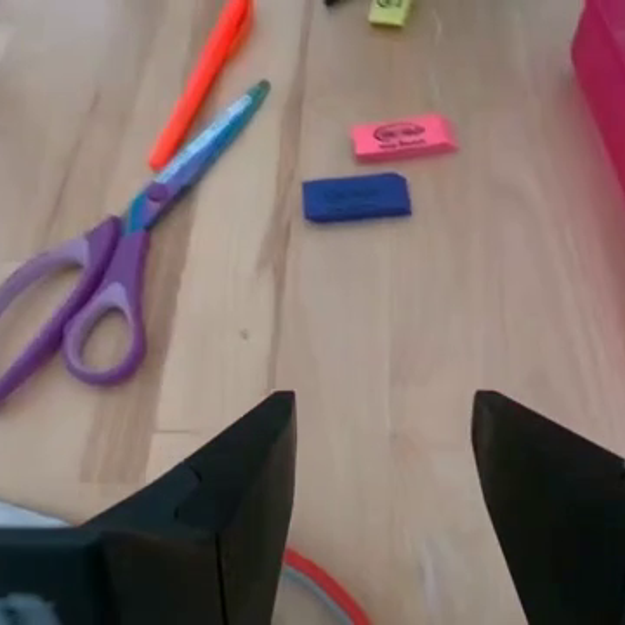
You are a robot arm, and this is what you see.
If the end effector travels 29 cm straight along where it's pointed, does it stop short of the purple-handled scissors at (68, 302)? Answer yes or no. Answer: no
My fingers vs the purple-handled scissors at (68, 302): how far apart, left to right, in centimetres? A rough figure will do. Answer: left by 12
